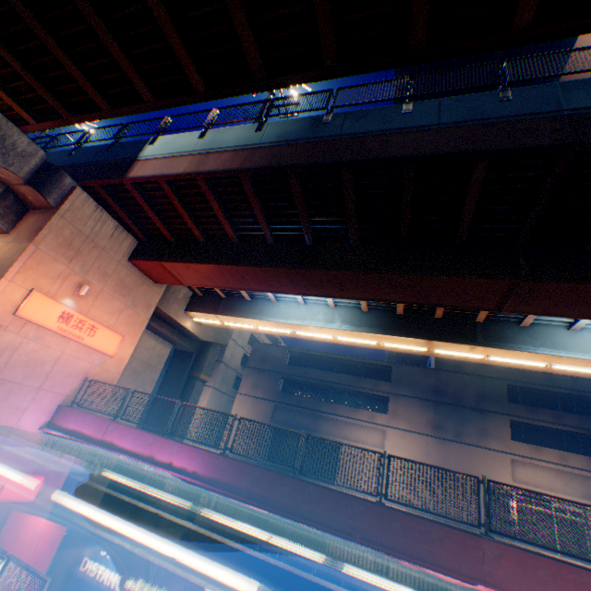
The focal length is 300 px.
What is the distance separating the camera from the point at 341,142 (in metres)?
9.09

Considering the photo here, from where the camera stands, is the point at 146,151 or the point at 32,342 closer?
the point at 32,342

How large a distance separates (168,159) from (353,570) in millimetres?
13002

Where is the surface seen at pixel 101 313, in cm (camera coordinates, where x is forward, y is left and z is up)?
(1344, 884, -82)

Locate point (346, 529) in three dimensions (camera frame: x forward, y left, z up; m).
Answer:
(7.63, -1.32, -6.05)

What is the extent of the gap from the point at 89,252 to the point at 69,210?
71.1 inches

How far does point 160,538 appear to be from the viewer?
2.27m

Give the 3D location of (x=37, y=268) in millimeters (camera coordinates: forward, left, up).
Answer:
(10977, 9587, 1012)

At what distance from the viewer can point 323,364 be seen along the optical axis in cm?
3253

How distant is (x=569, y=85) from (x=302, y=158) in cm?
718

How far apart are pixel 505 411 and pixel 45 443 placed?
3084cm

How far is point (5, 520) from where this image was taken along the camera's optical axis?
1018cm

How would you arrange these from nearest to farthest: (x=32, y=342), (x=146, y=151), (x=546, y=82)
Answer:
(x=32, y=342)
(x=146, y=151)
(x=546, y=82)

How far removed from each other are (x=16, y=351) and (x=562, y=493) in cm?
3434

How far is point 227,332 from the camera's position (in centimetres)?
2398

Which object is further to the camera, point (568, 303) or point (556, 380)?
point (556, 380)

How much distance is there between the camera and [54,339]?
11.7 meters

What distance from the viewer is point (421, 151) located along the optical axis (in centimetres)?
795

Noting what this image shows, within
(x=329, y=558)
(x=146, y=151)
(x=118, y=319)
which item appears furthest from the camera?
(x=118, y=319)

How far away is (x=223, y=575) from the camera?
2.04m

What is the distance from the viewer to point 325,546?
4434 mm

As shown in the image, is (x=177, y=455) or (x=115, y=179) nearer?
(x=177, y=455)

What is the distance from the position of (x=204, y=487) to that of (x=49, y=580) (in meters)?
4.10
